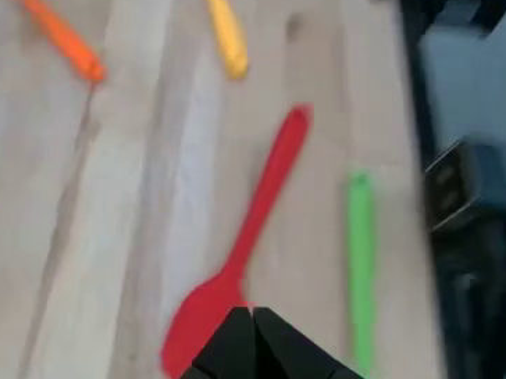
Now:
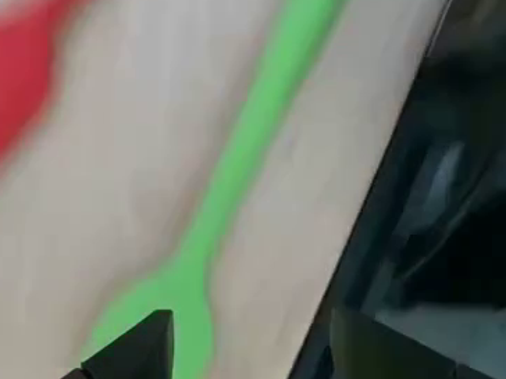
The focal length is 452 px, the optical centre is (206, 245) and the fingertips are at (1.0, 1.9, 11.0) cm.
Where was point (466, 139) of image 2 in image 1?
[472, 271]
